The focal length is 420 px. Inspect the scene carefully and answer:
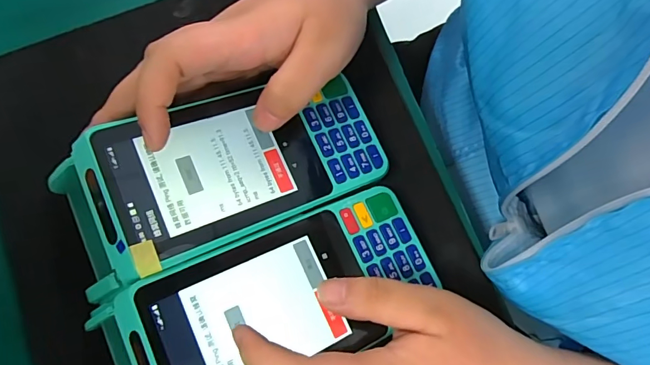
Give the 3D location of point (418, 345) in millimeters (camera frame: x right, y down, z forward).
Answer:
(39, 68, 177)

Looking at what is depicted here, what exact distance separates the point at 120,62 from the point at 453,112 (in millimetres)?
240

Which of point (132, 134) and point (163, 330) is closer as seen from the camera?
point (163, 330)

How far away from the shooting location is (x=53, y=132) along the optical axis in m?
0.27

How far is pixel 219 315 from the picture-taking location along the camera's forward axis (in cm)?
18.9

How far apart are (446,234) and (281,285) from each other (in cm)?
10.9

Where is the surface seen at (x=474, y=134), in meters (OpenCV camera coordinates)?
(0.113, -0.036, 0.320)

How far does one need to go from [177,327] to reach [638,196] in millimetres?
181

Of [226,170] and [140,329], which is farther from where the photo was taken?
[226,170]

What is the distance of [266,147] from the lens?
0.726ft

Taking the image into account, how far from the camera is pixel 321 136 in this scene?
0.23m

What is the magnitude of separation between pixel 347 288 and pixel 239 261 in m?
0.05

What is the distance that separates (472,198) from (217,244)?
0.20 m

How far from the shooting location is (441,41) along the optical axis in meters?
0.39

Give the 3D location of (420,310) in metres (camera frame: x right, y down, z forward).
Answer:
(0.040, 0.054, 0.180)

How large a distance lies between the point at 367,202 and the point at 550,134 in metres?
0.09

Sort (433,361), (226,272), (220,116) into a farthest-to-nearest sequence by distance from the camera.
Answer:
(220,116) → (226,272) → (433,361)

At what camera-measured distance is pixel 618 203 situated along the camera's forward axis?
144 millimetres

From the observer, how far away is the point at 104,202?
7.50 inches

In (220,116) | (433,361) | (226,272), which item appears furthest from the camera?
(220,116)

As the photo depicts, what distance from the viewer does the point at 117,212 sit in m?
0.19

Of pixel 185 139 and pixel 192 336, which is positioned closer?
pixel 192 336

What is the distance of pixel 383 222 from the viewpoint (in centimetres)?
22.6
